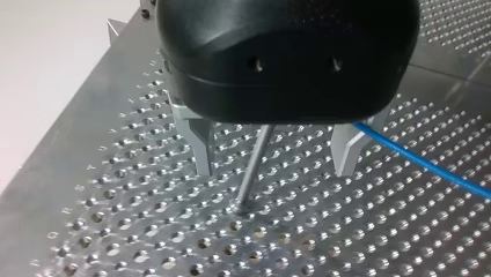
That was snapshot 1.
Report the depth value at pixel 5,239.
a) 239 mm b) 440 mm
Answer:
a)
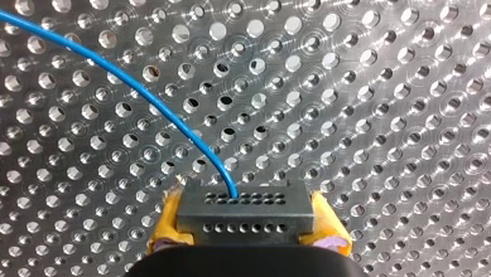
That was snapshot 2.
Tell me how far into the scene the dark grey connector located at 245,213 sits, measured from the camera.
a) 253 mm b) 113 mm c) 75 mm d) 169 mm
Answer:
b)
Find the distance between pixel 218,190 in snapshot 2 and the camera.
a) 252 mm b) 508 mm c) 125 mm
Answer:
c)
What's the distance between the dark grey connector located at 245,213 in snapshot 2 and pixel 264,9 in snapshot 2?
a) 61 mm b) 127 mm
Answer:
b)
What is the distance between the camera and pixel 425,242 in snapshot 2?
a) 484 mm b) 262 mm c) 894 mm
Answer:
b)
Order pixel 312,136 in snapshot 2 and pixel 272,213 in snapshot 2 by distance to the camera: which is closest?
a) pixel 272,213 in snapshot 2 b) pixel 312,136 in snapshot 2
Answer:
a)
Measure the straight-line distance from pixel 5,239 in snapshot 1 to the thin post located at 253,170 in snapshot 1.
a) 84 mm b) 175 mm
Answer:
b)
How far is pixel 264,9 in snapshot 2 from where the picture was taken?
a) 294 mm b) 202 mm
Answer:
b)
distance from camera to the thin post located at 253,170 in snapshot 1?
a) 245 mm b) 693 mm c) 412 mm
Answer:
a)
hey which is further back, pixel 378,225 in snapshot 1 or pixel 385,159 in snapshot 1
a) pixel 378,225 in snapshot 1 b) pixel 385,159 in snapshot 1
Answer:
b)
